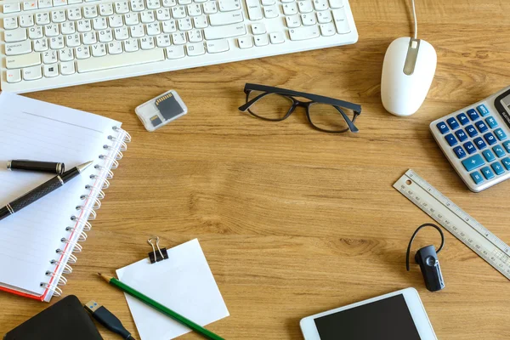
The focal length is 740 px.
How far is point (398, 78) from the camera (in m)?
0.840
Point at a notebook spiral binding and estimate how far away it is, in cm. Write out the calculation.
Pixel: (86, 212)
Opposite edges: (47, 298), (123, 130)
Size in pixels = √((123 - 47)² + (298 - 130)²) = 184 px
Actual size ≈ 20.2 cm
Depth = focal length · actual size / size in pixels = 740 · 20.2 / 184 = 81.2 cm
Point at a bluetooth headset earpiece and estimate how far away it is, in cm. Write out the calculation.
Pixel: (428, 261)
Opposite edges: (422, 224), (434, 291)
Size in pixels = √((434 - 422)² + (291 - 224)²) = 68 px
Actual size ≈ 7.1 cm
Depth = focal length · actual size / size in pixels = 740 · 7.1 / 68 = 77.3 cm
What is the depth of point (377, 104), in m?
0.868
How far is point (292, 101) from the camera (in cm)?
86.8
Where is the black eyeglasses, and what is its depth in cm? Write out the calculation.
Pixel: (288, 103)
Opposite edges: (246, 97), (355, 118)
Size in pixels = √((355 - 246)² + (118 - 97)²) = 111 px
Actual size ≈ 12.9 cm
Depth = focal length · actual size / size in pixels = 740 · 12.9 / 111 = 86.0 cm
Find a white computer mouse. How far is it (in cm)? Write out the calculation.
Pixel: (407, 75)
Opposite edges: (397, 115), (416, 39)
Size in pixels = √((416 - 397)² + (115 - 39)²) = 78 px
Actual size ≈ 8.9 cm
Depth = focal length · actual size / size in pixels = 740 · 8.9 / 78 = 84.4 cm
